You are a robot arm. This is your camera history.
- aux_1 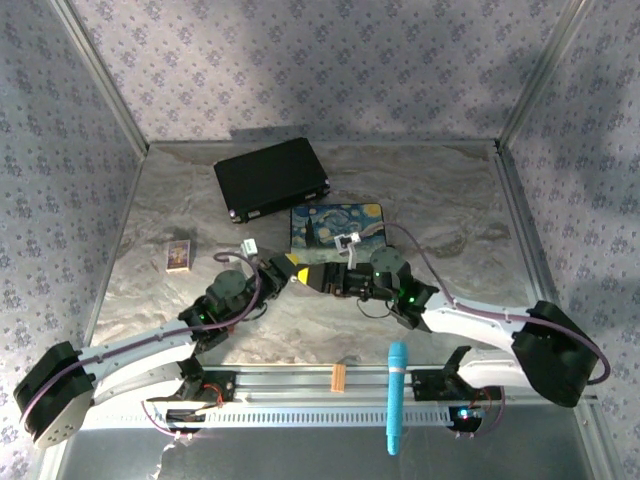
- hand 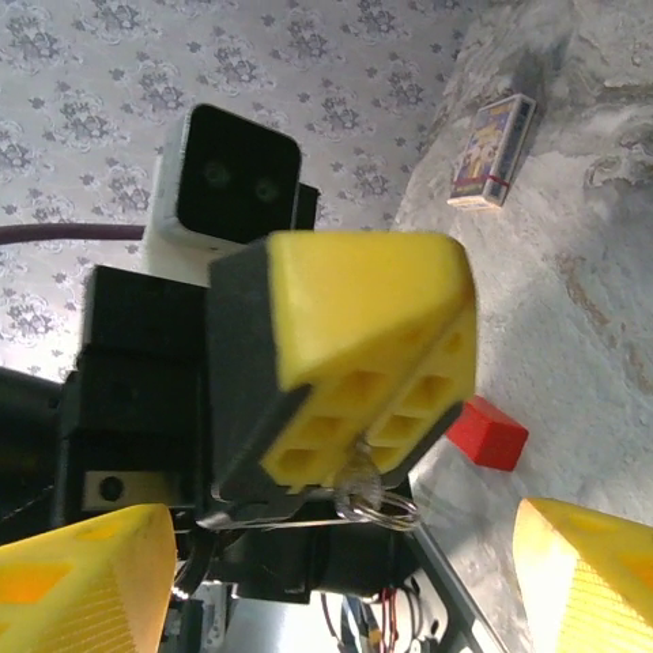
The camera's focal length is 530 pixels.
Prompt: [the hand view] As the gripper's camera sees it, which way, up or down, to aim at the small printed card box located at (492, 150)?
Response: In the gripper's camera frame, the direction toward the small printed card box located at (492, 150) is up.

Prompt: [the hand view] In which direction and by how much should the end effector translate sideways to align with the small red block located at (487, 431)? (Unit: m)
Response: Centering the tool tip on the small red block located at (487, 431) calls for a sideways translation of 0.089 m right.

